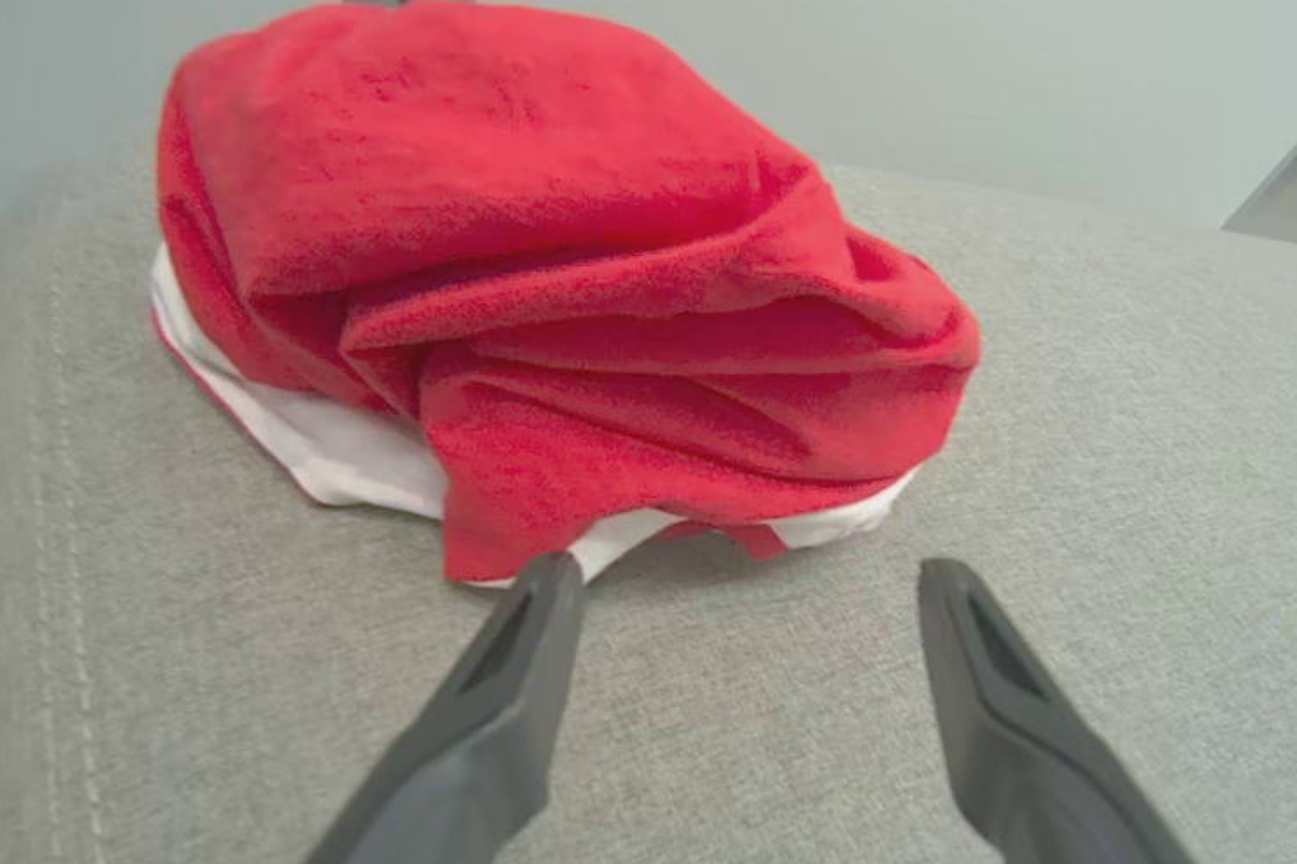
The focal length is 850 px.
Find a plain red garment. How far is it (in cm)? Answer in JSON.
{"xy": [510, 248], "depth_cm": 15.2}
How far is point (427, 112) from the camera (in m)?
0.149
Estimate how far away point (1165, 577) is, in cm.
27.7
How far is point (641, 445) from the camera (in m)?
0.175
